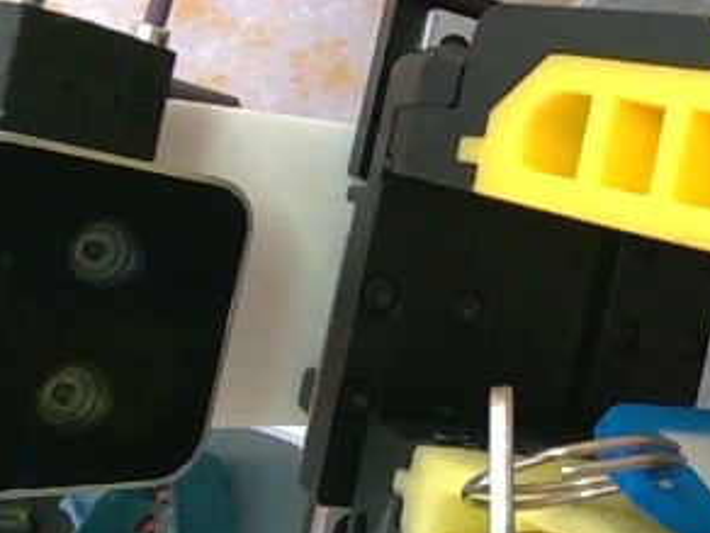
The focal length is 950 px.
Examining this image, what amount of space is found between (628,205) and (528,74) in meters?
0.025

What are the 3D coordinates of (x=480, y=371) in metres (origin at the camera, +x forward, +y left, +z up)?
(0.153, -0.020, -0.017)

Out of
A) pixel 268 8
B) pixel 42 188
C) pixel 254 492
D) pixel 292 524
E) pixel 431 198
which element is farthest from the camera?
pixel 254 492

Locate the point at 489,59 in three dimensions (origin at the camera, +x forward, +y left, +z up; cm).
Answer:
(12.8, -1.8, 2.8)

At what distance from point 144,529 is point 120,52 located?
33.20 inches

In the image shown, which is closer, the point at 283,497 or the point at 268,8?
the point at 268,8

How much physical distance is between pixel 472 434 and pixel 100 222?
0.061 m

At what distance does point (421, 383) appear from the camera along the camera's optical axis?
15.0cm

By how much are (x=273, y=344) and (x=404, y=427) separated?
30mm

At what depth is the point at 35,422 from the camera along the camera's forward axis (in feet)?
0.398

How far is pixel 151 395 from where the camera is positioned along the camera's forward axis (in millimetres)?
131

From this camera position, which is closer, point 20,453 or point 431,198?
point 20,453

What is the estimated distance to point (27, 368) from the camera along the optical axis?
0.120 meters

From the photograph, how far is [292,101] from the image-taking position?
753 mm

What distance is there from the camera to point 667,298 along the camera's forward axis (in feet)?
0.529

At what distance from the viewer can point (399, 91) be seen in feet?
0.486

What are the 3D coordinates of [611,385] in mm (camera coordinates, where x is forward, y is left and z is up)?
(160, -44, -21)

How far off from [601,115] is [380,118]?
2.01 inches

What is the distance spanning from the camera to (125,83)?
131mm

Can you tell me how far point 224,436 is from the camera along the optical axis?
2.950 ft

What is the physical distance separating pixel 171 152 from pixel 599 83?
2.74 inches

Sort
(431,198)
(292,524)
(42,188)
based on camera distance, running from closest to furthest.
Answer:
1. (42,188)
2. (431,198)
3. (292,524)

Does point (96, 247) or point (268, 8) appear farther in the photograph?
point (268, 8)
